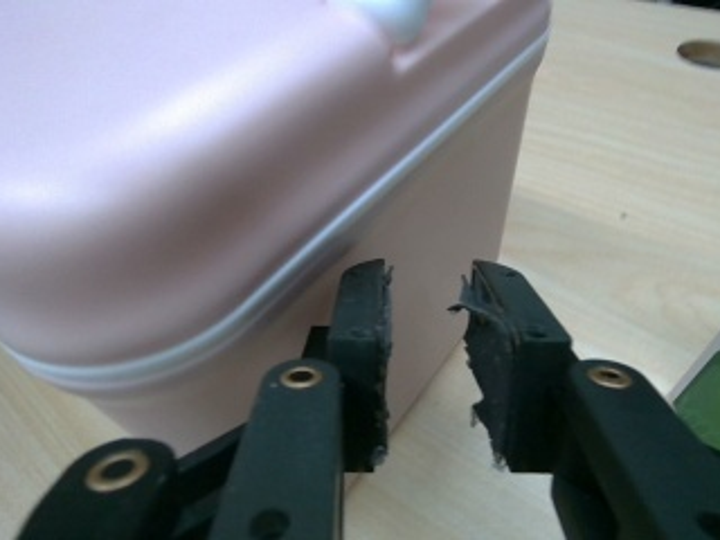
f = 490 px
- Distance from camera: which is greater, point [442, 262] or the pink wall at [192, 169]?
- That would be point [442, 262].
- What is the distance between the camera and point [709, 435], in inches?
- Depth: 6.4 in.
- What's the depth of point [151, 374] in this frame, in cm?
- 7.2 cm.
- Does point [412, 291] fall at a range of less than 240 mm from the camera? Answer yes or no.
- yes
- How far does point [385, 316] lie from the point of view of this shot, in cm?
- Around 8.4 cm.
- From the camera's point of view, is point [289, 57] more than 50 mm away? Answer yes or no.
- yes
